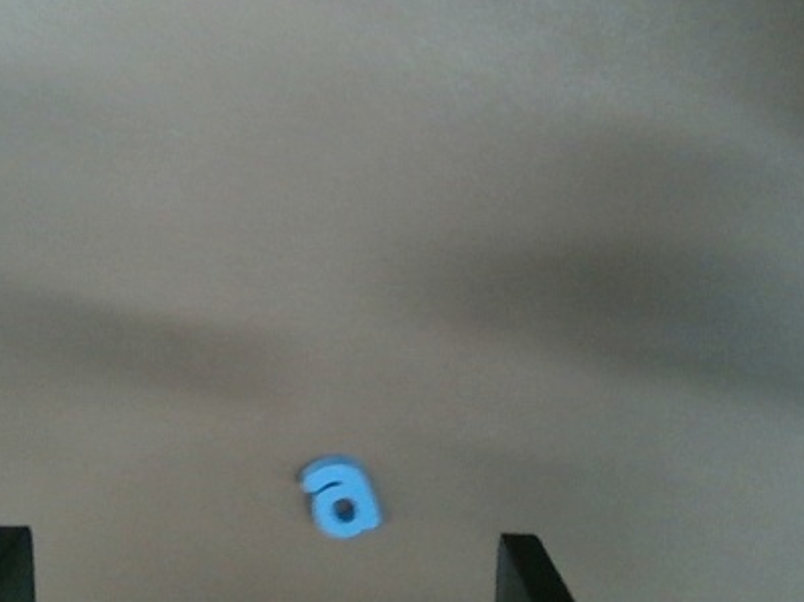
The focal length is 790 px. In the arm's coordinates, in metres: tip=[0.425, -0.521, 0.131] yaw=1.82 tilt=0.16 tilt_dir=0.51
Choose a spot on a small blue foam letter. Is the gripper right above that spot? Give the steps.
Small blue foam letter: pixel (343, 503)
Where the gripper would land: (274, 352)
Gap right in the image ≈ 0.026 m
Gap up in the image ≈ -0.064 m
Image right, in the arm's axes = (cos(yaw), sin(yaw)) = (cos(1.82), sin(1.82)) = (-0.247, 0.969)
Image up, in the arm's axes = (-sin(yaw), cos(yaw)) = (-0.969, -0.247)
Move = gap right * image right + gap up * image up = 0.026 * (-0.247, 0.969) + (-0.064) * (-0.969, -0.247) = (0.056, 0.041) m
Target = tip + move = (0.425, -0.521) + (0.056, 0.041) = (0.481, -0.480) m
Distance to move = sqrt(0.056^2 + 0.041^2) = 0.069 m
Lined up (within 0.02 m)? 0.069 >= 0.02, so no
